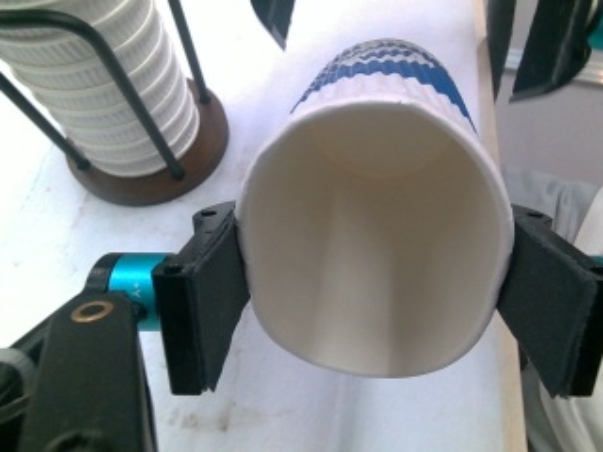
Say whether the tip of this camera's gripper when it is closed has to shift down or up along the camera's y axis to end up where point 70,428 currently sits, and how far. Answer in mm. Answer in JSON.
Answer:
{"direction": "down", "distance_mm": 16}

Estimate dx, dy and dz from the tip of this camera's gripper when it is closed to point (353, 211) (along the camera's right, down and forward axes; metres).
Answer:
(0.001, -0.013, 0.036)

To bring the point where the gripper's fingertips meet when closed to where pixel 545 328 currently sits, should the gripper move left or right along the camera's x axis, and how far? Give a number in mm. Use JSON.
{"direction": "right", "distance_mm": 29}

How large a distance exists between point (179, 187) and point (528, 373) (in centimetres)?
27.6

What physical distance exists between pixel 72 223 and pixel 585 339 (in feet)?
0.925

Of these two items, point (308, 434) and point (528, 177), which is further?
point (528, 177)

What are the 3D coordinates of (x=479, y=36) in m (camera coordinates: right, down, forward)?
(0.148, -0.157, 0.328)

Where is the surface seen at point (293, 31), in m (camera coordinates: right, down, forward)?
(-0.007, -0.163, 0.341)

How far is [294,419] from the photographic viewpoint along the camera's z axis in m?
0.209

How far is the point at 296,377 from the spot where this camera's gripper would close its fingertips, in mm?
130

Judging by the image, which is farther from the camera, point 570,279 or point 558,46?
point 558,46

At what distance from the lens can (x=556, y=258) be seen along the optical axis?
0.072m

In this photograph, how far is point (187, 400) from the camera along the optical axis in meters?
0.217

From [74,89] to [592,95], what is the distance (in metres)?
1.117

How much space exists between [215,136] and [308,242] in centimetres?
18.0

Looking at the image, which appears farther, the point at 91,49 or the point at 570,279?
the point at 91,49

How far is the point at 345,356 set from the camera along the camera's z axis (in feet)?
0.356

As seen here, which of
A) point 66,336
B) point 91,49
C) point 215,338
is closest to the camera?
point 66,336

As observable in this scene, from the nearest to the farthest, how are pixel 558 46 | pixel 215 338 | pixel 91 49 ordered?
pixel 215 338, pixel 558 46, pixel 91 49

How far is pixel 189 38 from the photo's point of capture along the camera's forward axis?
0.252 metres

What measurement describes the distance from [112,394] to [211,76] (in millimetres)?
305

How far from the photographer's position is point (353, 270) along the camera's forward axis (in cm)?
13.0

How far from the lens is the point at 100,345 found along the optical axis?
0.063m

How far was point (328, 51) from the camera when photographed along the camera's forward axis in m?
0.328

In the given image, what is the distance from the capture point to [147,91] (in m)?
0.221

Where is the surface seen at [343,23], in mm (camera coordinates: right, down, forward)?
(36, -171, 343)

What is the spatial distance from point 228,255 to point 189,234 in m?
0.179
